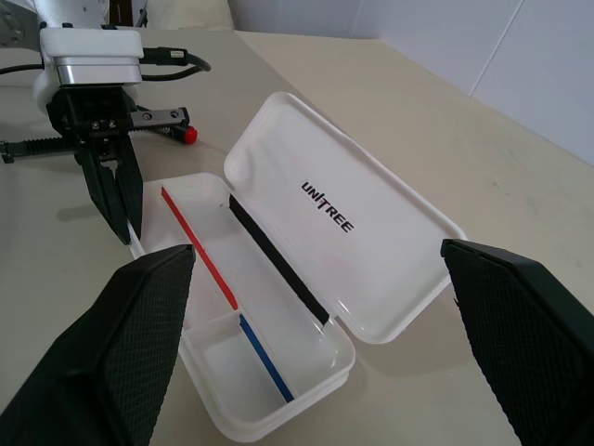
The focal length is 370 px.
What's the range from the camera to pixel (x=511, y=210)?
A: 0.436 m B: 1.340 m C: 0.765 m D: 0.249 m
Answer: A
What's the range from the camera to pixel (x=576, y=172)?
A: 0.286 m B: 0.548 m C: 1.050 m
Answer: B
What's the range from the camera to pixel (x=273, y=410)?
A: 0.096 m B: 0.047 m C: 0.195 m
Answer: C
